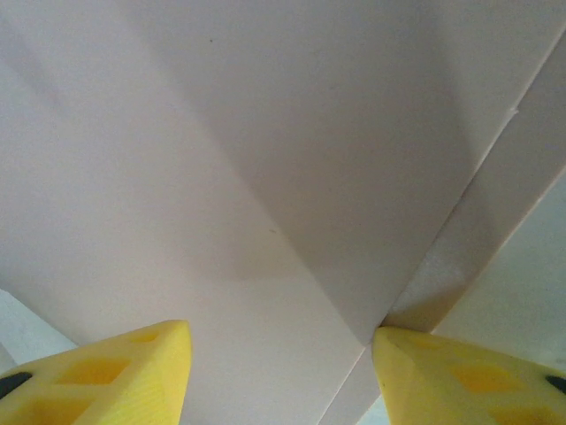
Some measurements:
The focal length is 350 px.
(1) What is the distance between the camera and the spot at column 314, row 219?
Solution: 8.0 centimetres
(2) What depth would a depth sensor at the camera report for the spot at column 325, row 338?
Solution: 10.1 centimetres
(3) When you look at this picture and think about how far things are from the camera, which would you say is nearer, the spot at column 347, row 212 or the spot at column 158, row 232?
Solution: the spot at column 347, row 212
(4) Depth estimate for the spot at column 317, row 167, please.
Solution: 7.3 centimetres
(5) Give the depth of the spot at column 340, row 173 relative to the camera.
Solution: 7.1 centimetres
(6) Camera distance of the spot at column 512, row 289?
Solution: 6.7 centimetres
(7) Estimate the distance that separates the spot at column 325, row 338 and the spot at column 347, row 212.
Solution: 4.5 centimetres
